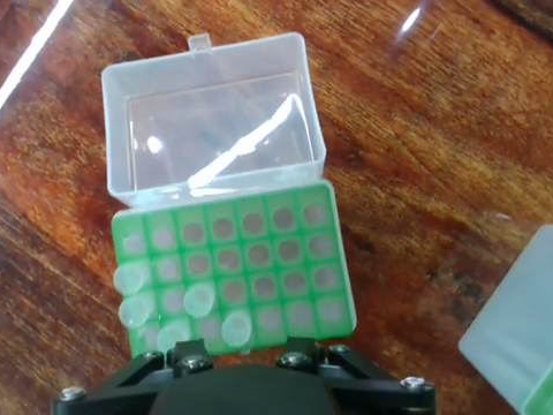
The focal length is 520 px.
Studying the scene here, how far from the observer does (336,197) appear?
0.414 metres

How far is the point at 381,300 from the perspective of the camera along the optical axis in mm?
416

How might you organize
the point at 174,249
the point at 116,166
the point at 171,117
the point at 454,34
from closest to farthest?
the point at 174,249
the point at 116,166
the point at 171,117
the point at 454,34

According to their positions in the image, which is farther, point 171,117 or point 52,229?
point 52,229

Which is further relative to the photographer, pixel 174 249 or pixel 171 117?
pixel 171 117

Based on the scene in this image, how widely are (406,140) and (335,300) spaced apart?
0.181 metres

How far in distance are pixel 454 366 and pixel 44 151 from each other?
368 millimetres

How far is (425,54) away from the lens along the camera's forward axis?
0.410 m

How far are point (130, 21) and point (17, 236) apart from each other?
0.197 meters

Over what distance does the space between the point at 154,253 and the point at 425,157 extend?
0.769 feet

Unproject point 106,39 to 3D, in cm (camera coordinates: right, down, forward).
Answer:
(-13.6, -13.5, 41.2)

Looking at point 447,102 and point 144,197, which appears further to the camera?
point 447,102

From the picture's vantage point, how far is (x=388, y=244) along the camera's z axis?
41.5cm

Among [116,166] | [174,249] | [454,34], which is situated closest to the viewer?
[174,249]

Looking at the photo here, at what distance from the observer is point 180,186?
0.965 ft

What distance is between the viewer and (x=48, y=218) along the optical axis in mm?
416

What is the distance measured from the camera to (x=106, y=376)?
41.8 cm

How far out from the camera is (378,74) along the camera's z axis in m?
0.411

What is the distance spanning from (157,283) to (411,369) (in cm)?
23.4

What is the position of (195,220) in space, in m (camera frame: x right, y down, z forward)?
(-0.044, 0.007, 0.281)

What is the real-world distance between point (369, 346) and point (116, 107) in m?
0.261

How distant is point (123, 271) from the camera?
265 mm

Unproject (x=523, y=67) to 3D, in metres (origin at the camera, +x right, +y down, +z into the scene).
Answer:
(0.190, -0.108, 0.411)
